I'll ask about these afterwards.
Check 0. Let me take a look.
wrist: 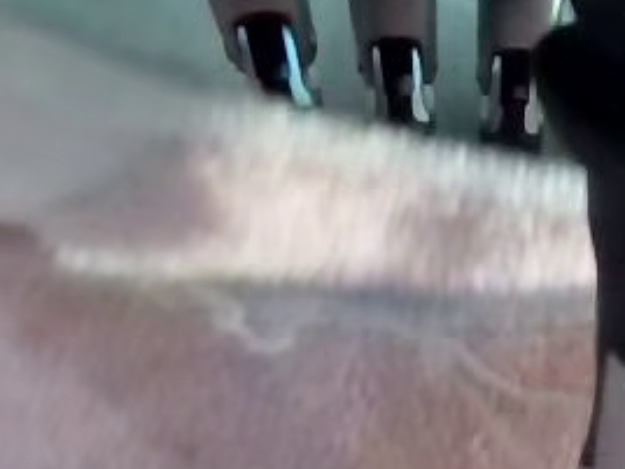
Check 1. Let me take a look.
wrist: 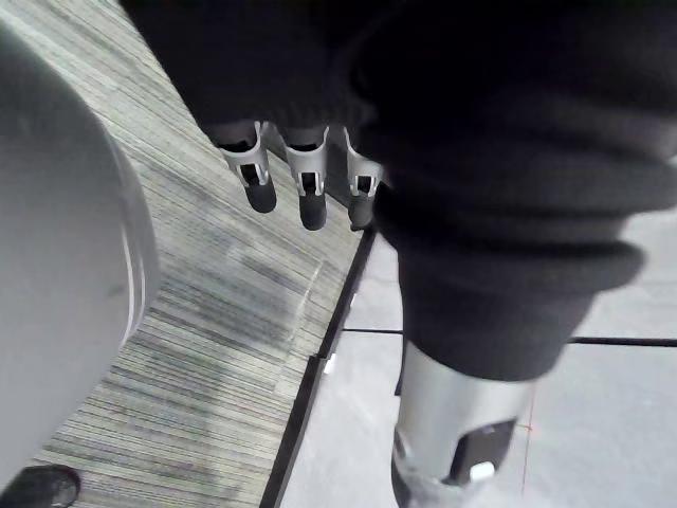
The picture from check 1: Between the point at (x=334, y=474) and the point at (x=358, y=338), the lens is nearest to the point at (x=334, y=474).
